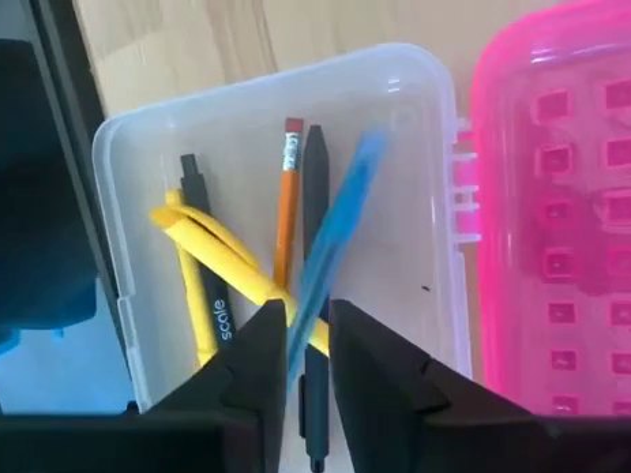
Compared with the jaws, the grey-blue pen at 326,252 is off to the right.
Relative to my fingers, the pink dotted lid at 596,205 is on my right.
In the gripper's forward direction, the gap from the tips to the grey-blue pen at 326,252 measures 0.051 meters.
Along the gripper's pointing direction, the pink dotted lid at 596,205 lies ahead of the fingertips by 0.036 meters.
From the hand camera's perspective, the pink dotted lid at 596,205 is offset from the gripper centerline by 0.020 meters up.
